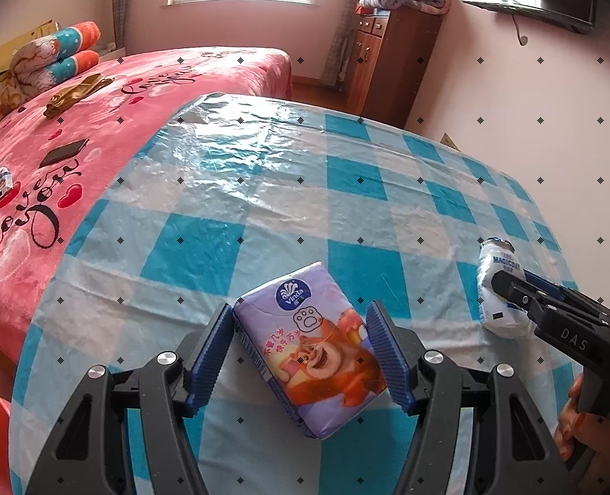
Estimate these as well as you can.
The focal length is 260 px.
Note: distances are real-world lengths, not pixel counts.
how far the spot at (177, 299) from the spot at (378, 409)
I get 124 mm.

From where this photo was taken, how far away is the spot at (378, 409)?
I'd estimate 114 mm.

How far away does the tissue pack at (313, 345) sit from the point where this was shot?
102 mm, roughly.

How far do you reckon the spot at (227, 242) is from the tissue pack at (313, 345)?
Straight line: 91 mm.

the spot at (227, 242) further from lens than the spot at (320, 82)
No.

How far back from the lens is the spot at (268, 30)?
It's roughly 1753 mm from the lens.

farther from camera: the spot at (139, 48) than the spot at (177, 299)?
Yes.

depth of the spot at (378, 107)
Around 1371 mm.

